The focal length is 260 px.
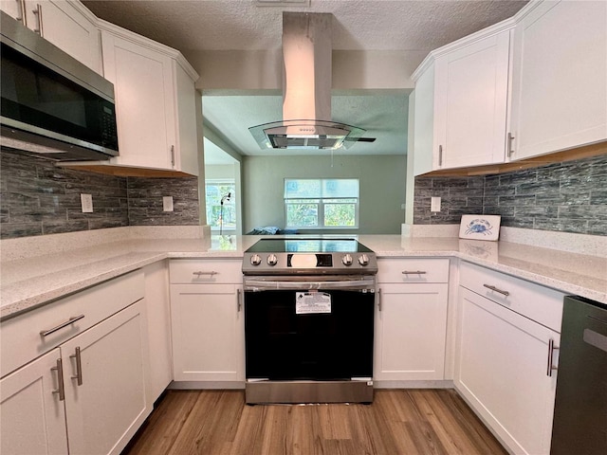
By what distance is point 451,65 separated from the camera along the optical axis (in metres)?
1.63

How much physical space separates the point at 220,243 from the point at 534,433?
74.2 inches

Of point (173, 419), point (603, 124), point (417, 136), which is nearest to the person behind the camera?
point (603, 124)

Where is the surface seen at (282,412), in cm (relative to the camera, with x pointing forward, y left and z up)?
(150, 12, -106)

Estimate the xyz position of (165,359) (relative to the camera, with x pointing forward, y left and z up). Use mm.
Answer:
(1529, 802, -769)

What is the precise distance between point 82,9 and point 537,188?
108 inches

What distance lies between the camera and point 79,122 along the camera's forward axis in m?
1.22

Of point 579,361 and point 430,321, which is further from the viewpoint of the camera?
point 430,321

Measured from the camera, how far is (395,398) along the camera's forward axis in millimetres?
1606

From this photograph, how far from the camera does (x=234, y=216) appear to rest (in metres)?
6.59

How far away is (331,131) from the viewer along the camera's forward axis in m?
1.73

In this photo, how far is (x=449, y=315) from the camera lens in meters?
1.59

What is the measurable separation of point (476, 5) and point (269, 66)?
136 cm

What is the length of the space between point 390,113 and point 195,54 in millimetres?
2431

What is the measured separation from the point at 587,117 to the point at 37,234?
2.57 metres

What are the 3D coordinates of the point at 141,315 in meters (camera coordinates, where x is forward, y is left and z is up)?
(1.31, 0.81, -0.44)

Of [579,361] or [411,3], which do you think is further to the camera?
[411,3]

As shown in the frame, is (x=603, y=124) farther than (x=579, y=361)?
Yes

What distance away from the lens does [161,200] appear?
208cm

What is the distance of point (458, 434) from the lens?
53.0 inches

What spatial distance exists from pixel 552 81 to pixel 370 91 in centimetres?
112

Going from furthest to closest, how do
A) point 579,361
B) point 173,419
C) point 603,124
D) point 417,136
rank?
point 417,136
point 173,419
point 603,124
point 579,361

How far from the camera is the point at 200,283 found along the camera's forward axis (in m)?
1.56
